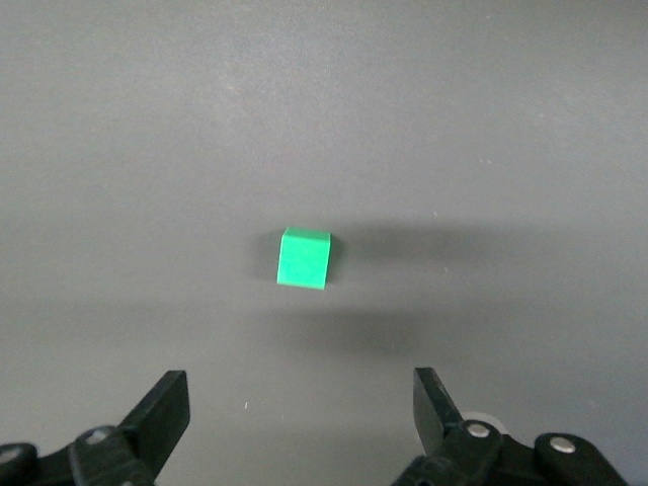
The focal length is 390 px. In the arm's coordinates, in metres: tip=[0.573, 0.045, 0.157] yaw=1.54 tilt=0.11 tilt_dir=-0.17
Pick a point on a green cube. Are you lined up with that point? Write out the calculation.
Green cube: at (305, 252)
Going straight down, the gripper lands at: (317, 283)
Offset right in the image ≈ -0.007 m
Offset up in the image ≈ 0.033 m
Image right, in the arm's axes = (cos(yaw), sin(yaw)) = (cos(1.54), sin(1.54)) = (0.031, 1.000)
Image up, in the arm's axes = (-sin(yaw), cos(yaw)) = (-1.000, 0.031)
Move = offset right × image right + offset up × image up = -0.007 × (0.031, 1.000) + 0.033 × (-1.000, 0.031) = (-0.033, -0.006) m
Goal = tip + move = (0.573, 0.045) + (-0.033, -0.006) = (0.540, 0.039) m
Distance to move = √((-0.033)² + (-0.006)²) = 0.034 m
Lined up (within 0.02 m)? 0.034 ≥ 0.02, so no
